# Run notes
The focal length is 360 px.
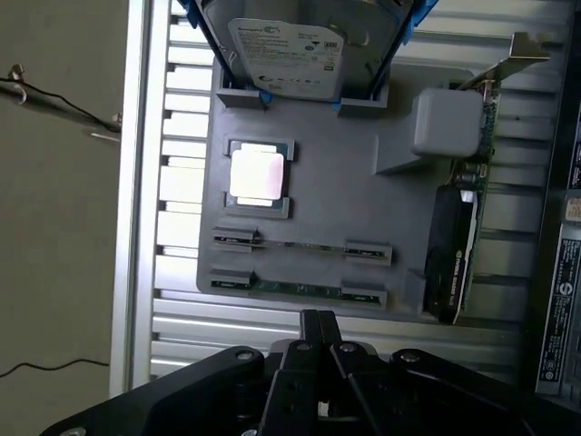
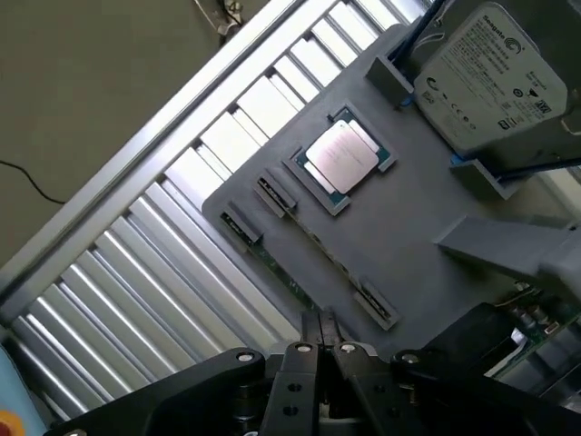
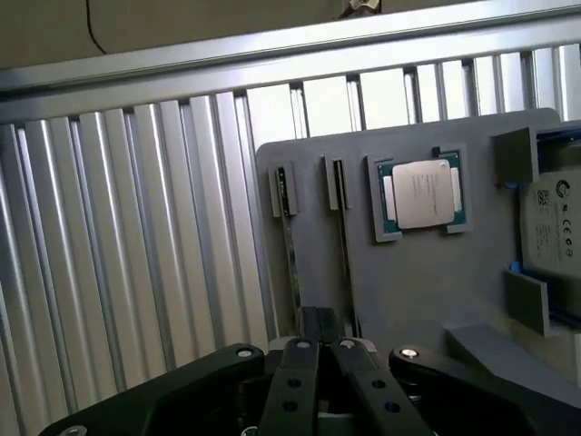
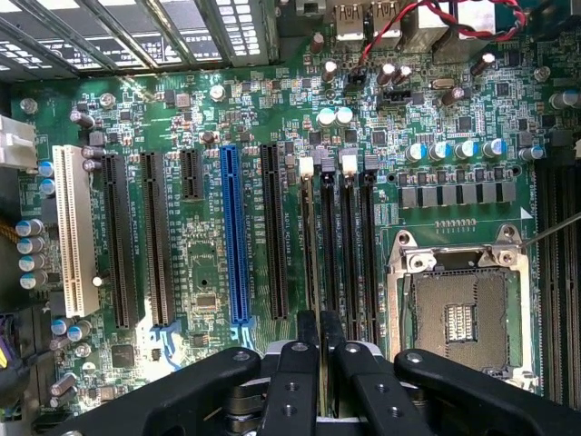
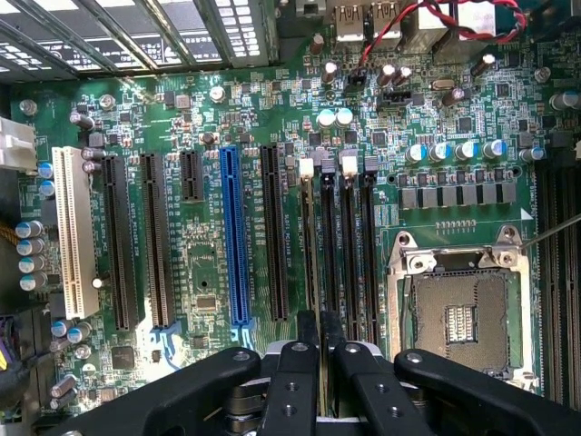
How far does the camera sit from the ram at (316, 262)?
around 19.0 cm

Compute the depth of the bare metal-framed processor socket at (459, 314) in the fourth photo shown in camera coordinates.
around 19.1 cm

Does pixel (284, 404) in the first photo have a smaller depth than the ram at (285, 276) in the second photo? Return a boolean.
true

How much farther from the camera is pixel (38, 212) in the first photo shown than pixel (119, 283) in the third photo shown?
93.1 cm

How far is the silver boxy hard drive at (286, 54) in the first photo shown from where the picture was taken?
around 21.1 cm

